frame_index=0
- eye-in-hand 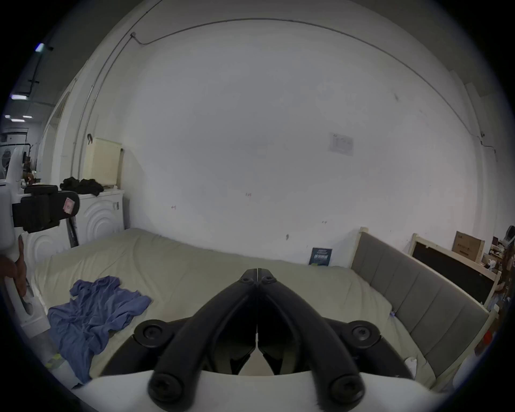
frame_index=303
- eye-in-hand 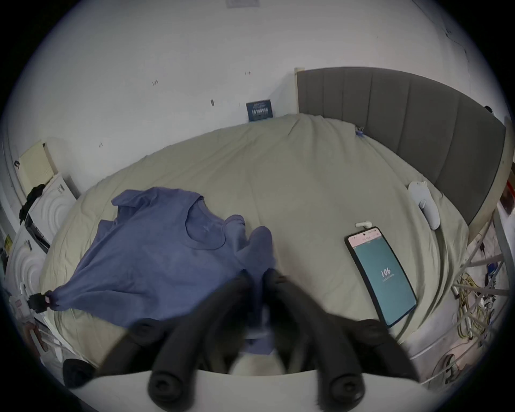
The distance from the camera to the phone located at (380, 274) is 16.5 centimetres.
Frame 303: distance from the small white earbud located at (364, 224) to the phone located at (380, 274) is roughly 10.0 centimetres
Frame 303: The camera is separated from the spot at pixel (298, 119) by 71.0 centimetres.
